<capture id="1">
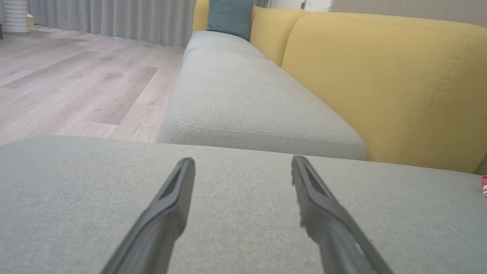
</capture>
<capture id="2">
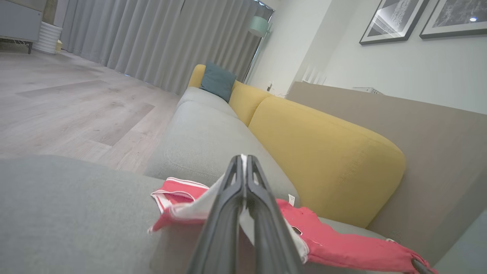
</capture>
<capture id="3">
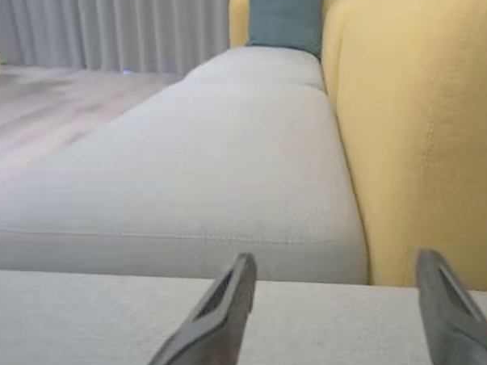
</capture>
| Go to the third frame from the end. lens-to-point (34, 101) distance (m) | 1.3 |
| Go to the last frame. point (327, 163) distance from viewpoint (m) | 0.8 |
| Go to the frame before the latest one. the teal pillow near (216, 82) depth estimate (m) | 2.6 |
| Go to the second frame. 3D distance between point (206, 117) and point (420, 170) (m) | 1.0 |
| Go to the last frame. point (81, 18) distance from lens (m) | 3.7 |
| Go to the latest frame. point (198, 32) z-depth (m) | 3.6 |
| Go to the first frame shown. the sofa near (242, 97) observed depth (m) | 0.7 |
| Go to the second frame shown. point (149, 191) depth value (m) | 0.4 |
